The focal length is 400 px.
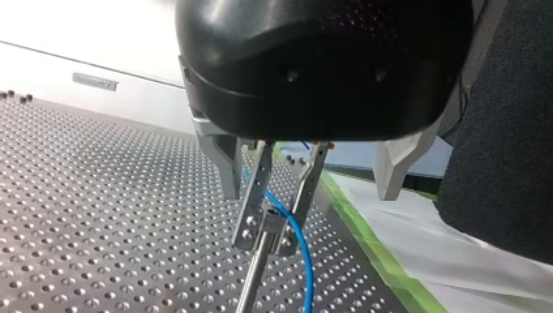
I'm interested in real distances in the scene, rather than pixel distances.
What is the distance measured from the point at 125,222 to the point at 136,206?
4.1 centimetres

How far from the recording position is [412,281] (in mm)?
446

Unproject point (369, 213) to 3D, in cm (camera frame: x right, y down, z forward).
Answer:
(14.5, 7.3, 64.8)

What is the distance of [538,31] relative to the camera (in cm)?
69.9

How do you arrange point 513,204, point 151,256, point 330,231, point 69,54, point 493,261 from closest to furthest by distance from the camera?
point 151,256, point 330,231, point 493,261, point 513,204, point 69,54

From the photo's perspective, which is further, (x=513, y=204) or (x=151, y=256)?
(x=513, y=204)

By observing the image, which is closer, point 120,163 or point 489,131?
point 120,163

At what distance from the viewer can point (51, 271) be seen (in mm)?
289

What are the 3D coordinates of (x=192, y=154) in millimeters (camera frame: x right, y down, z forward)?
(-150, -24, 671)

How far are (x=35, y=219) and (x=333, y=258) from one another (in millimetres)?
292

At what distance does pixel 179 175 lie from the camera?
556mm

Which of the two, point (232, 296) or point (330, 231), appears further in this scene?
point (330, 231)

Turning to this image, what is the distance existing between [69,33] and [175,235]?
100.8 centimetres

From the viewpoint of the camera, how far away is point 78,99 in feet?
3.822

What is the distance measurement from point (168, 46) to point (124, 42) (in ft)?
0.413

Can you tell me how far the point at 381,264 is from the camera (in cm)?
46.3

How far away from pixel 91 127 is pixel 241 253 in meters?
0.407

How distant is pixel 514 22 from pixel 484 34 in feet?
1.603

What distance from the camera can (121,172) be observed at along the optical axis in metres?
0.508

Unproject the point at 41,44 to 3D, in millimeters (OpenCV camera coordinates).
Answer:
(-680, -351, 1125)

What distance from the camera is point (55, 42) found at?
44.63 inches

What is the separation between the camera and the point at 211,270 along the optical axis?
1.146 ft

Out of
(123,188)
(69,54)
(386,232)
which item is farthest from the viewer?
(69,54)
